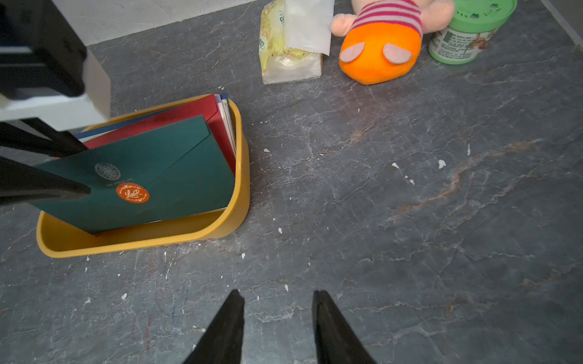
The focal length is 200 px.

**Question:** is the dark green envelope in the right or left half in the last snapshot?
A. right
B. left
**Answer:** B.

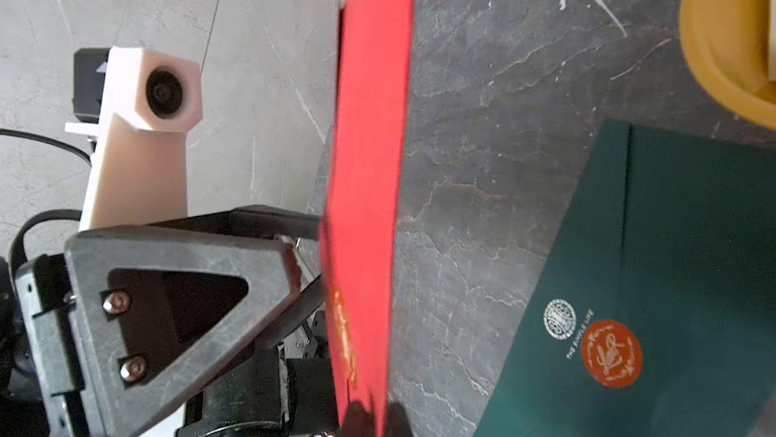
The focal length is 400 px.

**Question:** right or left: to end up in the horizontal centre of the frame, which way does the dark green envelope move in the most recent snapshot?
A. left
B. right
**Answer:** A.

